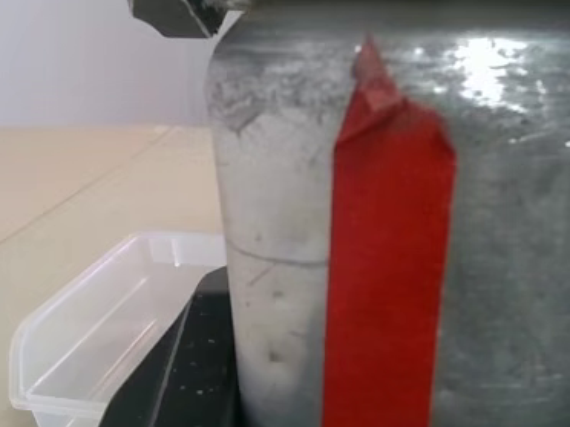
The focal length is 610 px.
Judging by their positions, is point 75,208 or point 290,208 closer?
point 290,208

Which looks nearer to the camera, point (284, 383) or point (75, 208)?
point (284, 383)

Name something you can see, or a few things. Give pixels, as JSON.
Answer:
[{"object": "clear plastic box", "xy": [118, 323]}]

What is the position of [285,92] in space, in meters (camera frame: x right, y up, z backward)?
(0.000, 0.012, -0.060)

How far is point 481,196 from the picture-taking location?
0.056 metres

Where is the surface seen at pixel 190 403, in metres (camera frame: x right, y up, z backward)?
(-0.009, -0.019, -0.061)

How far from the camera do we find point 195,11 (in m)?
0.066

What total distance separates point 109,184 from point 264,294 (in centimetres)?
48.7

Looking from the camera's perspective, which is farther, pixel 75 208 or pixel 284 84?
pixel 75 208

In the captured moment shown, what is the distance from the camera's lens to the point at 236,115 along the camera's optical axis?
6.2 cm

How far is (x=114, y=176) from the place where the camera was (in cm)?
54.6

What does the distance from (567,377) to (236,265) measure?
0.034 meters

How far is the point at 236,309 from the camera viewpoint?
2.47 inches

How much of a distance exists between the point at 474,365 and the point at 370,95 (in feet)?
0.090

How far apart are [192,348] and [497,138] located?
40mm

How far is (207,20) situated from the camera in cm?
6.8

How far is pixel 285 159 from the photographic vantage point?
60mm

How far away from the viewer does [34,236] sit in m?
0.421
